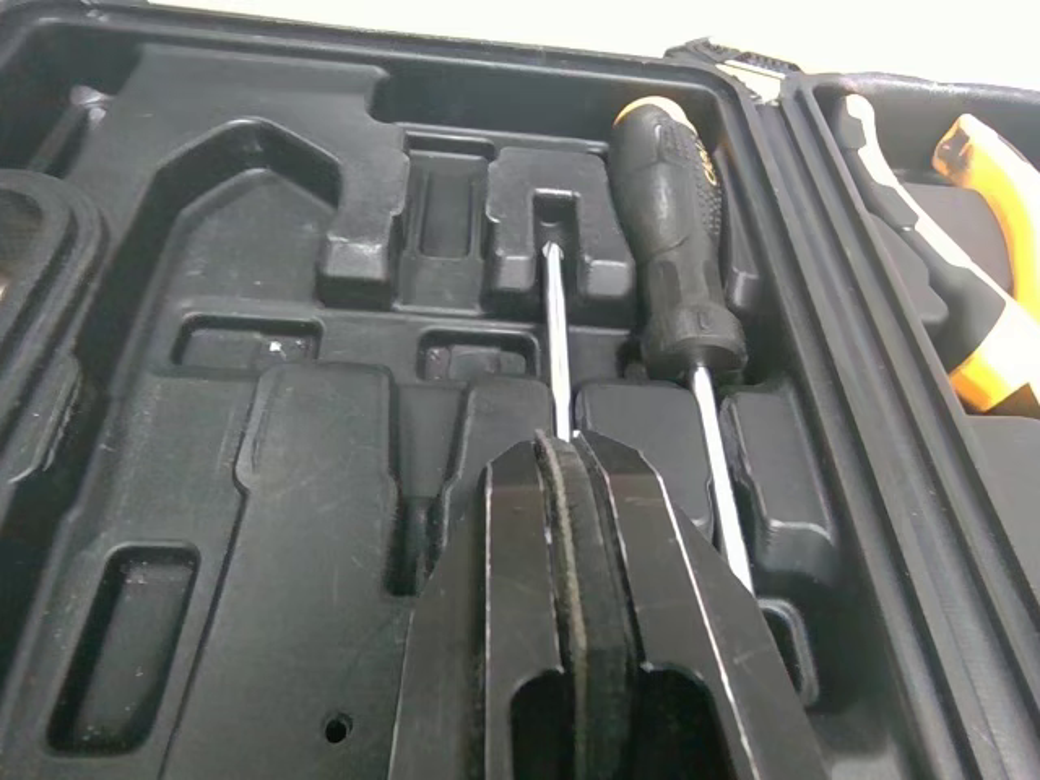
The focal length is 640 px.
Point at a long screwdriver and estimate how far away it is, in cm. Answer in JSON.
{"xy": [667, 190], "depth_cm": 13.8}
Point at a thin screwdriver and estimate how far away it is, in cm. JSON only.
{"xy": [554, 255], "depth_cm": 13.7}
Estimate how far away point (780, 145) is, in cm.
15.3
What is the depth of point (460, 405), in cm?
11.3
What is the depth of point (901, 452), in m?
0.105
